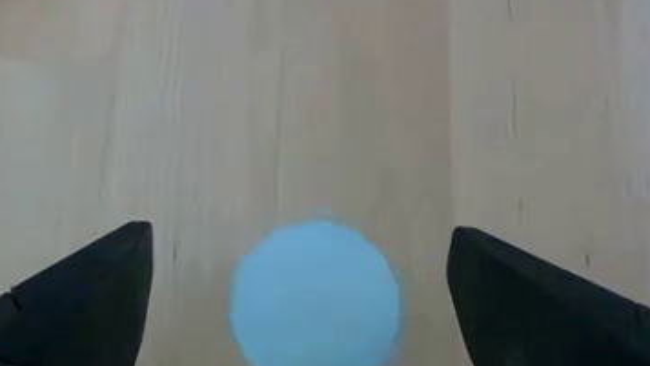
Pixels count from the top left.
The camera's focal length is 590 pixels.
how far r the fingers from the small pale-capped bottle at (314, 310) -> 2 cm.
